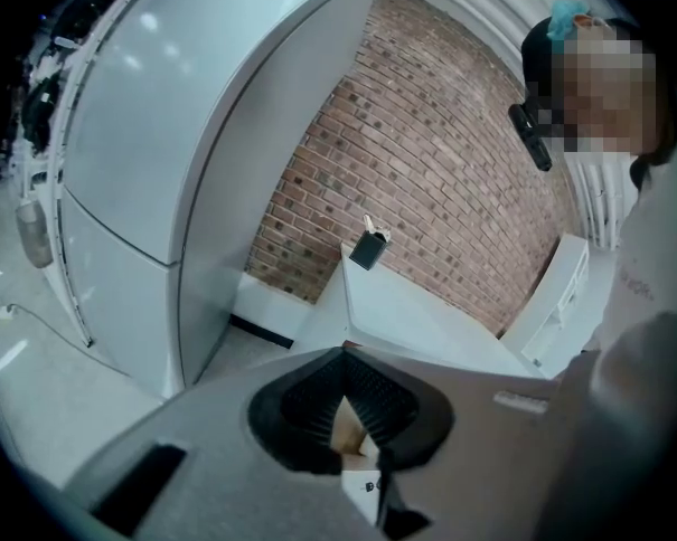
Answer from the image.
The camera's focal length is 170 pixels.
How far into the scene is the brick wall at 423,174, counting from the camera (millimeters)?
720 mm.

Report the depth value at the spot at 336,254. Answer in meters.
0.857 m.

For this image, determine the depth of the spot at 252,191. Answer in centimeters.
43.2 cm.

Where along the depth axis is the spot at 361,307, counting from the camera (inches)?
13.2 in.

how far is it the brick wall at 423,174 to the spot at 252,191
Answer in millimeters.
777 mm.

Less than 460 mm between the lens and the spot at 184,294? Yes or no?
Yes.

